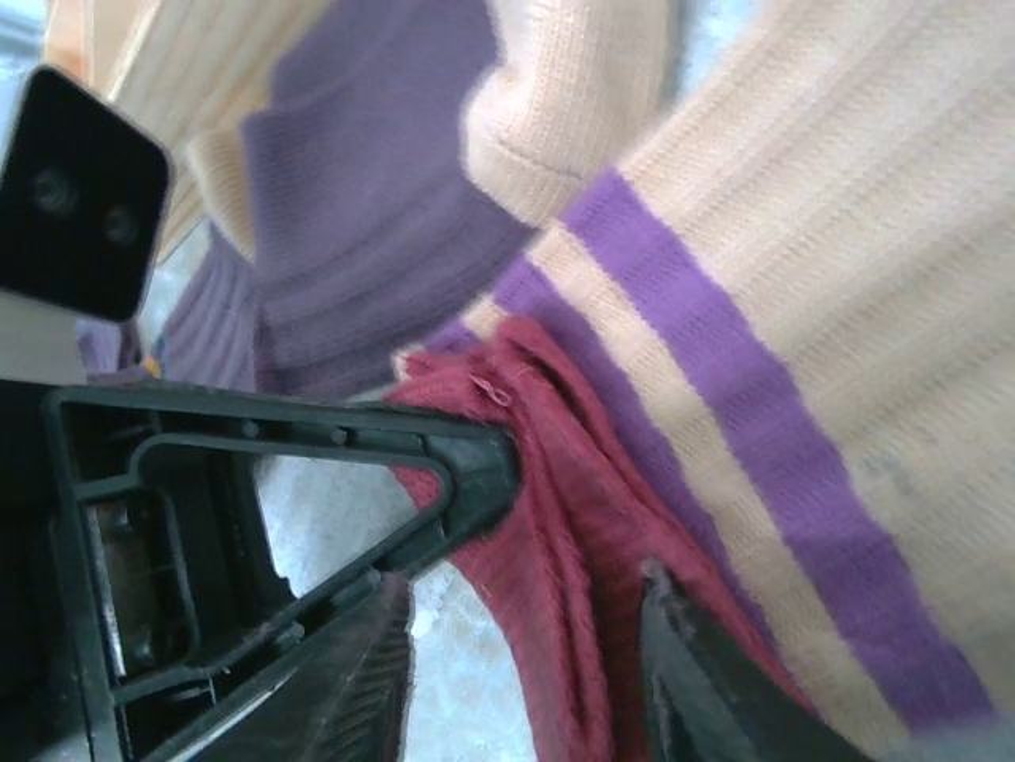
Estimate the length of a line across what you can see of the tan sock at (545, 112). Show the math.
Actual size ~ 3.4 cm
Opposite edges: (465, 112), (658, 112)
Apparent size = 658 - 465 = 193 px
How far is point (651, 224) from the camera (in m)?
0.096
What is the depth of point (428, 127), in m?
0.133
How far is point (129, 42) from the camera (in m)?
0.180
